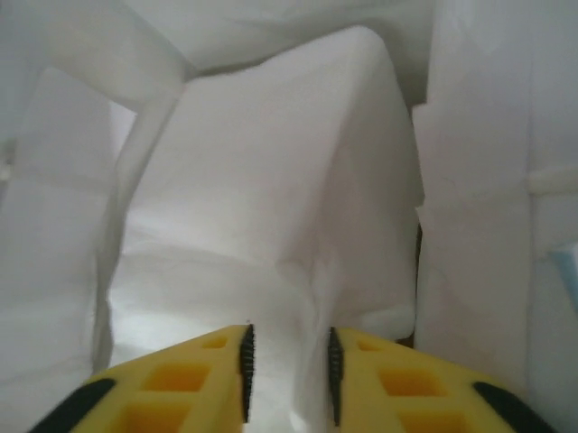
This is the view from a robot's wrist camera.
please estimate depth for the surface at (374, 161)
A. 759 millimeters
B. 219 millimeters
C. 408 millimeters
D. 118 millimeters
D
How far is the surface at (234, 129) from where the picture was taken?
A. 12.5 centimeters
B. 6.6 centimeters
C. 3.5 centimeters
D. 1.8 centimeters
A
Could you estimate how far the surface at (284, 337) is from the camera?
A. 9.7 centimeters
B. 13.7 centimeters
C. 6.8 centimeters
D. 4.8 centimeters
A
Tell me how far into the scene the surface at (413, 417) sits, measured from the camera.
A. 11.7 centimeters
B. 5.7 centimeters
B
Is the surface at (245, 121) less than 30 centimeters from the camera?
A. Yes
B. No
A
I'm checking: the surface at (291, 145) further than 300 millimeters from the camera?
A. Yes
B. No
B
